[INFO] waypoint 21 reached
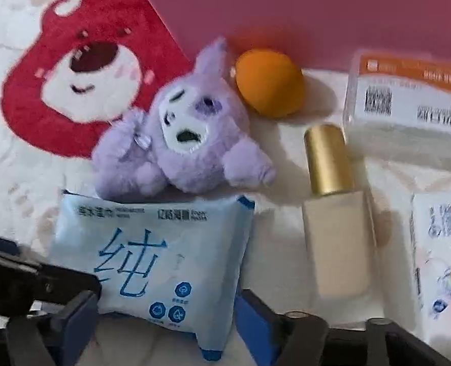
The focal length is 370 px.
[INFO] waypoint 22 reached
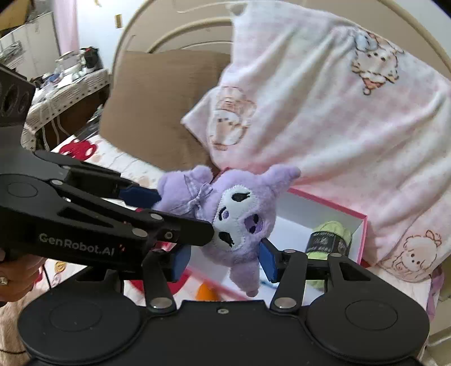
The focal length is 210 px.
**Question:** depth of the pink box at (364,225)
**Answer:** 11.6 inches

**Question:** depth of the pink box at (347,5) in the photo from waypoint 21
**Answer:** 7.2 inches

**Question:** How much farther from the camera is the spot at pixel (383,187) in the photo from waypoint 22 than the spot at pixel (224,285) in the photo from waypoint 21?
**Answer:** 4.1 inches

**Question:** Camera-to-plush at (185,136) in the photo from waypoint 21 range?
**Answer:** 8.1 inches

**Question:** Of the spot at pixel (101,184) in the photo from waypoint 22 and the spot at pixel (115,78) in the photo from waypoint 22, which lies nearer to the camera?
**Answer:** The spot at pixel (101,184) in the photo from waypoint 22

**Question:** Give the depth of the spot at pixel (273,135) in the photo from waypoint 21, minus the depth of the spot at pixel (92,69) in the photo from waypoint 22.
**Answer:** -33.4 inches

